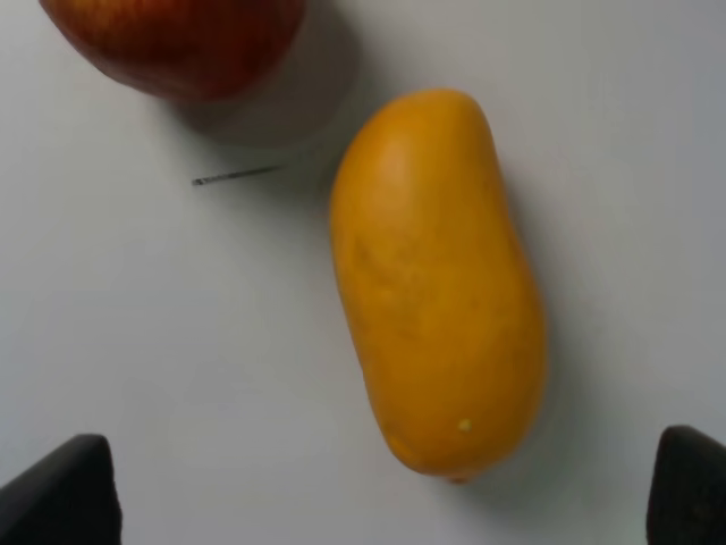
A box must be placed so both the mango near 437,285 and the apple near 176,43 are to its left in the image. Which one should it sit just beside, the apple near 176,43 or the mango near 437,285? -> The mango
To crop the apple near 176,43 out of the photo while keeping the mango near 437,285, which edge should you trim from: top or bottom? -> Top
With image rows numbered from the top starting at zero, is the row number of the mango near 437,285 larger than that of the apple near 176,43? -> Yes
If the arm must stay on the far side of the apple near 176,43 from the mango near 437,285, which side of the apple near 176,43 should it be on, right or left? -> Left
